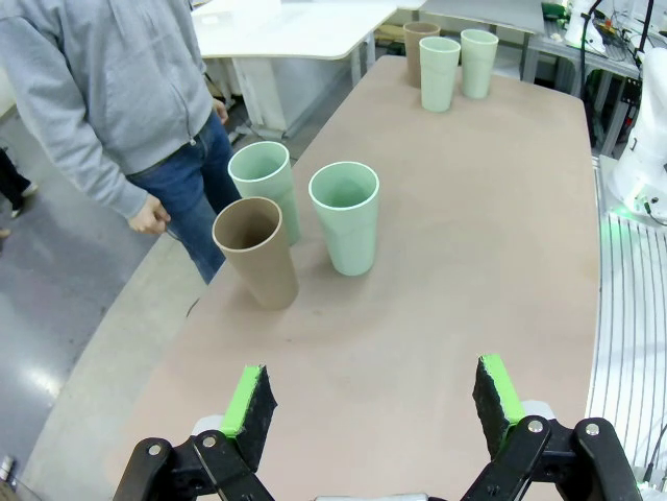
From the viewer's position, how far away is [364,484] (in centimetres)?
39.6

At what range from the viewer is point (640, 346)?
56.2 centimetres

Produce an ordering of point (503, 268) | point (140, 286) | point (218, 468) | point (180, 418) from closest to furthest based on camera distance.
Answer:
point (218, 468) → point (180, 418) → point (503, 268) → point (140, 286)

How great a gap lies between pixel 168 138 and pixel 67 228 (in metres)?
2.04

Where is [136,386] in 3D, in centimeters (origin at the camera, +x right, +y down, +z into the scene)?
(-88.6, 57.5, 144.9)

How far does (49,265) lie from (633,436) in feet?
9.35

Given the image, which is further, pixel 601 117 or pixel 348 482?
pixel 601 117

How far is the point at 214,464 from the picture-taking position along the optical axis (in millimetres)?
82

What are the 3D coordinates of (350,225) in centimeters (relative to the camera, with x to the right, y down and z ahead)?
(1.9, -3.9, 46.7)

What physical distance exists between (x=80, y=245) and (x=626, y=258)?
8.745ft

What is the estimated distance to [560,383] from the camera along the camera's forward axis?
43.3 centimetres

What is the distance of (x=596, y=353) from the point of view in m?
0.58

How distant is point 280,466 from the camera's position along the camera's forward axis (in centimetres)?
41.9

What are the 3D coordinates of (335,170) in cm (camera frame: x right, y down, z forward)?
(-0.1, -11.5, 49.5)

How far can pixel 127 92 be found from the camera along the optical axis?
622 mm

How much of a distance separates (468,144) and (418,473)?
0.63 m

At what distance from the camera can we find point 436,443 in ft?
1.36

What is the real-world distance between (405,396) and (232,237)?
301 millimetres

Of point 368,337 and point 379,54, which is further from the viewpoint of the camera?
point 379,54

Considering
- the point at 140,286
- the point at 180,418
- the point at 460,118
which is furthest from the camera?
the point at 140,286

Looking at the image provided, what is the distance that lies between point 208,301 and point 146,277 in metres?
1.47

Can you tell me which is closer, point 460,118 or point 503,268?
point 503,268

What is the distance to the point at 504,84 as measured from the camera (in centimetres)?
88.5
